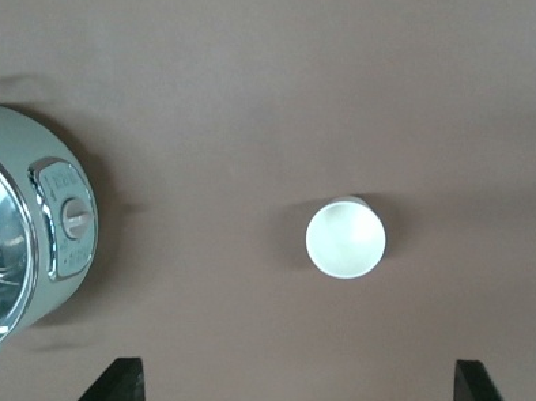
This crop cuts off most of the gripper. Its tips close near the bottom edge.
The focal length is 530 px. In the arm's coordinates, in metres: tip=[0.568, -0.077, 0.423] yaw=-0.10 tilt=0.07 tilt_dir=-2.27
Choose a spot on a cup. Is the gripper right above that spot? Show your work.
Cup: pixel (344, 234)
Spot straight below the gripper: (335, 202)
Offset right in the picture ≈ 0.008 m
Offset up in the picture ≈ -0.030 m
Picture right, in the arm's axes = (cos(yaw), sin(yaw)) = (cos(-0.10), sin(-0.10)) = (0.995, -0.100)
Picture up, in the arm's axes = (-sin(yaw), cos(yaw)) = (0.100, 0.995)
Move = offset right × picture right + offset up × picture up = 0.008 × (0.995, -0.100) + (-0.030) × (0.100, 0.995) = (0.005, -0.031) m
Target = tip + move = (0.568, -0.077) + (0.005, -0.031) = (0.573, -0.108) m
Length of the move = √(0.005² + (-0.031)²) = 0.031 m
Lined up (within 0.02 m)? 0.031 ≥ 0.02, so no
